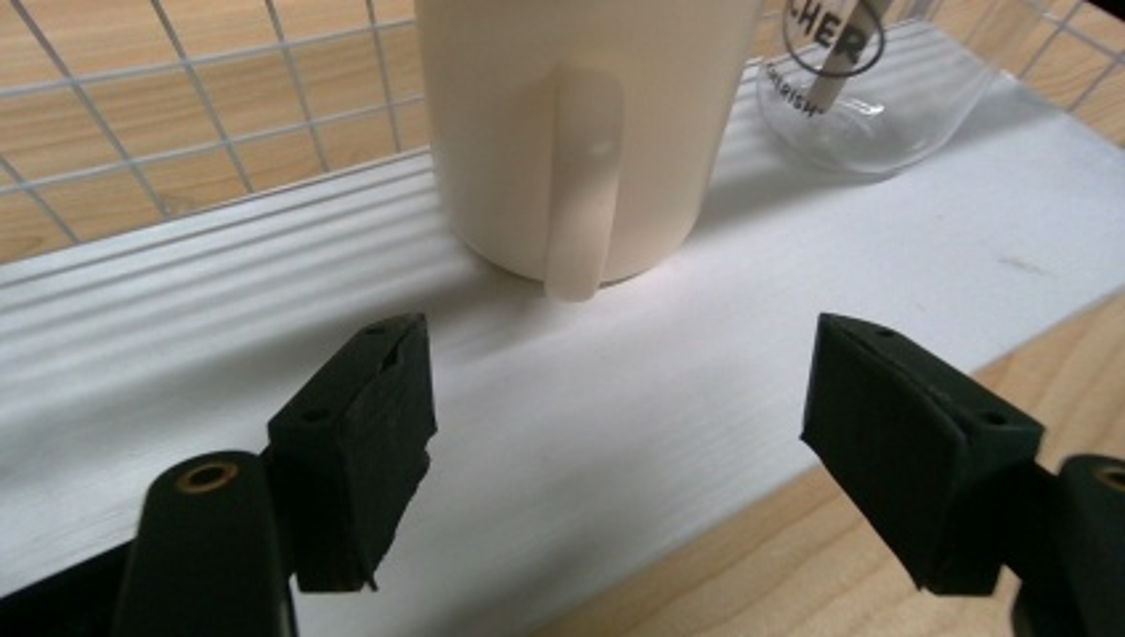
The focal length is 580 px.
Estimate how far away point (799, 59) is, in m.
0.186
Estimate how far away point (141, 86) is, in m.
0.236
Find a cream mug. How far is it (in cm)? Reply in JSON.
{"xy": [579, 86], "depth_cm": 10.5}
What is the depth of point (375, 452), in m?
0.076
